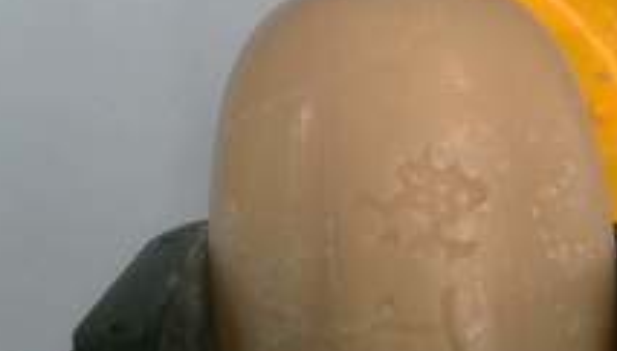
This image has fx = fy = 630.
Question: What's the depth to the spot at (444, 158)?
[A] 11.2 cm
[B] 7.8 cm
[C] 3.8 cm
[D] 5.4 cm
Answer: B

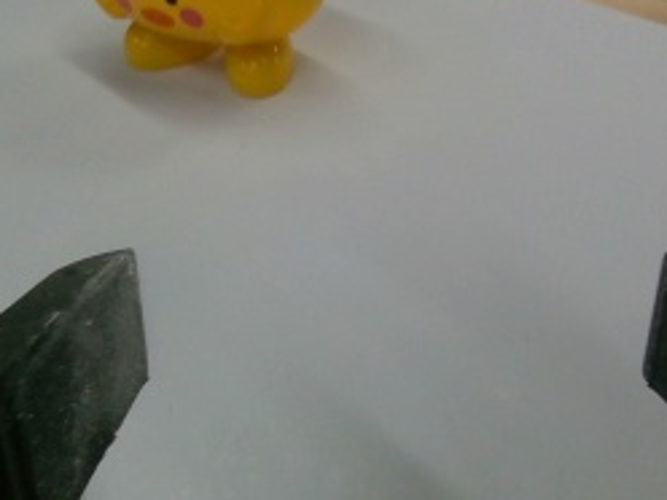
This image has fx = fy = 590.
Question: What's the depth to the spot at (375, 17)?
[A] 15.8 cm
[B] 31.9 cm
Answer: B

